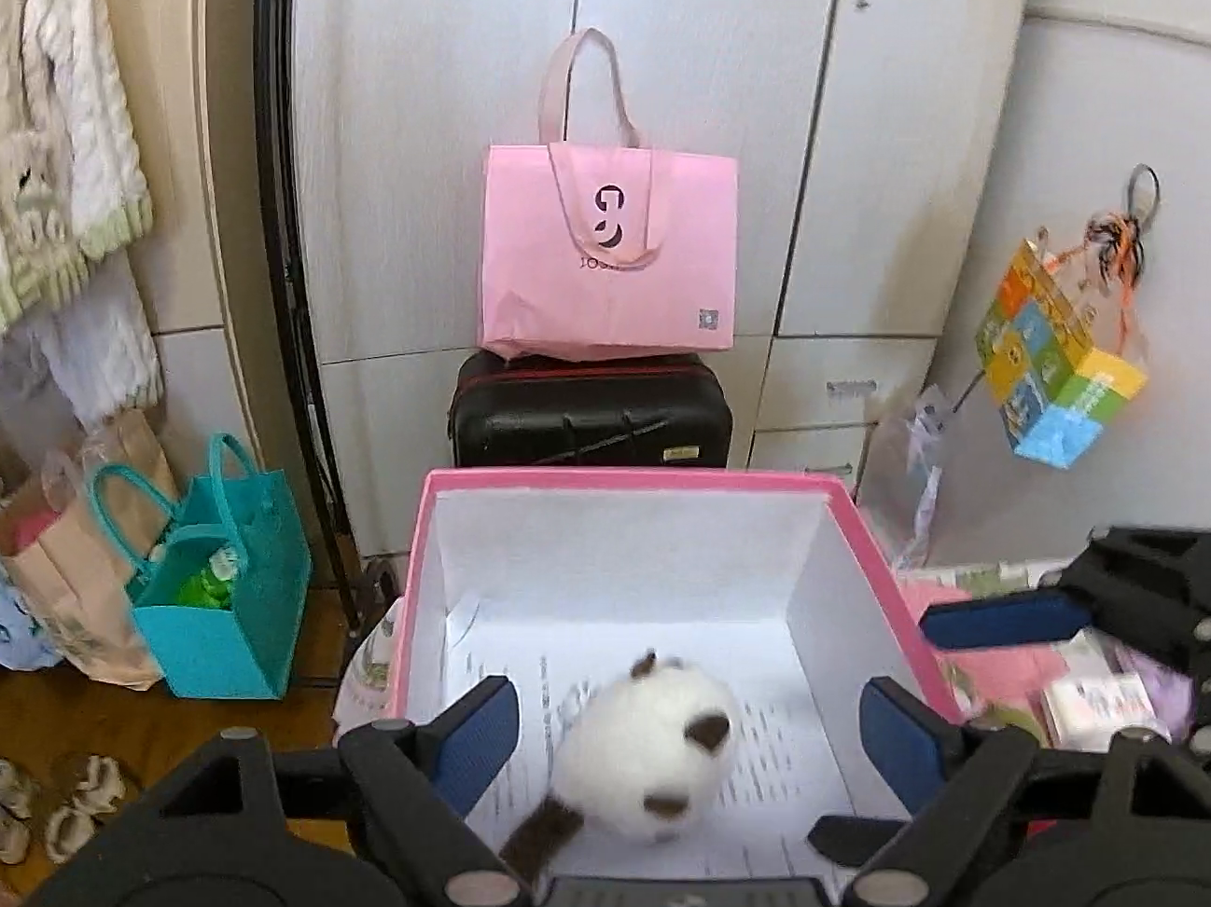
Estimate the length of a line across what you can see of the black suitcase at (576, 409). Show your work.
True size ≈ 35.2 cm
Edge pixels: (451, 409), (729, 409)
Size in the image = 729 - 451 = 278 px
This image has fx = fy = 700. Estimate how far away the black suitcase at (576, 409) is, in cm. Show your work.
Distance = focal length × true size / size in the image = 700 × 35.2 / 278 = 88.6 cm
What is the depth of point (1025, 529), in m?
1.023
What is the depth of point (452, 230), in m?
0.821
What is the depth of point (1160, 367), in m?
0.727
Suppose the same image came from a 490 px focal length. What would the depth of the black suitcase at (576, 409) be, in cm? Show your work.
Distance = focal length × true size / size in the image = 490 × 35.2 / 278 = 62.0 cm
